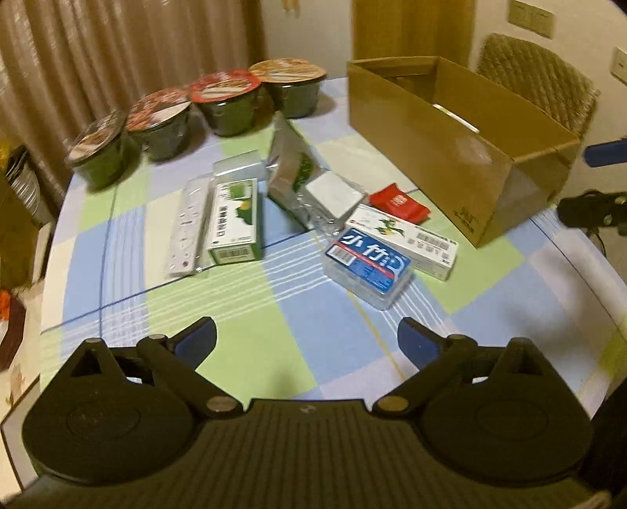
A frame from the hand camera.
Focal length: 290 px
> Taking 98 cm as the threshold, is the surface at (234, 104) beyond it from the camera? (yes/no)
No.
> is the surface at (533, 421) behind the surface at (204, 230) depth-wise
(yes/no)
No.
> camera to the surface at (400, 235) longer than camera to the surface at (339, 470)? (yes/no)
Yes.
> From where the camera stands, is the surface at (351, 273) or the surface at (333, 483) closer? Use a full sentence.
Between the surface at (351, 273) and the surface at (333, 483), the one closer to the camera is the surface at (333, 483).
